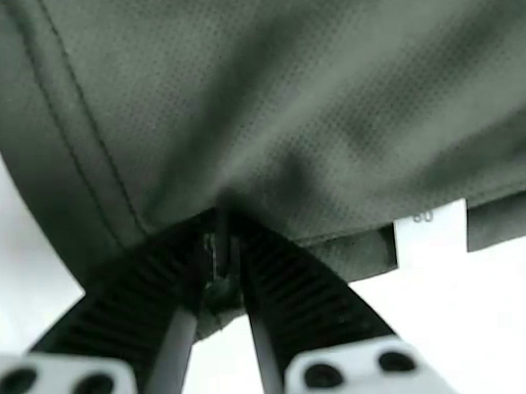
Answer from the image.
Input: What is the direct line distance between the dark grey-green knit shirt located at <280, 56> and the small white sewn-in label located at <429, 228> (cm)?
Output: About 6.3 cm.
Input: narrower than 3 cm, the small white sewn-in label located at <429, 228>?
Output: Yep.
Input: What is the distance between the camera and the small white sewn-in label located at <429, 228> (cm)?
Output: Roughly 12.6 cm from the viewpoint.
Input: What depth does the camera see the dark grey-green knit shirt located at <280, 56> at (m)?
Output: I'd estimate 0.107 m.
